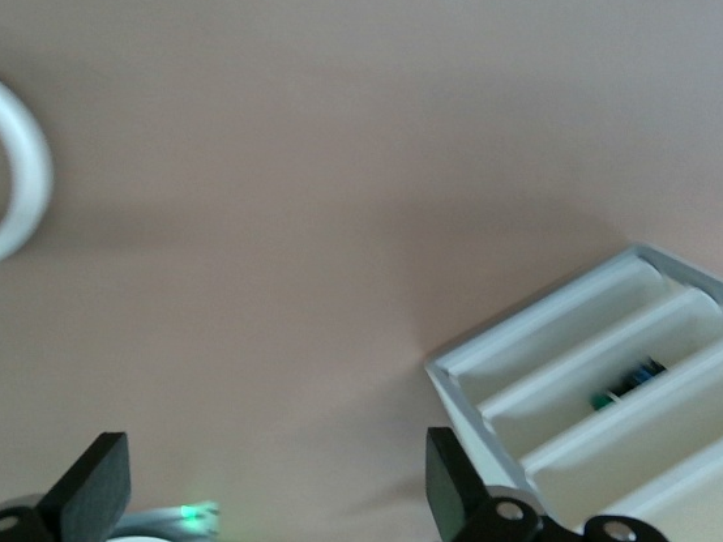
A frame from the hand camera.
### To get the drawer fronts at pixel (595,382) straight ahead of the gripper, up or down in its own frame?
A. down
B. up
A

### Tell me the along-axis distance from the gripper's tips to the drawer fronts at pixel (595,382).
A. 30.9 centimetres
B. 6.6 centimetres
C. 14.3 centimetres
A

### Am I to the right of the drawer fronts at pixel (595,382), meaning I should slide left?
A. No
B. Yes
A

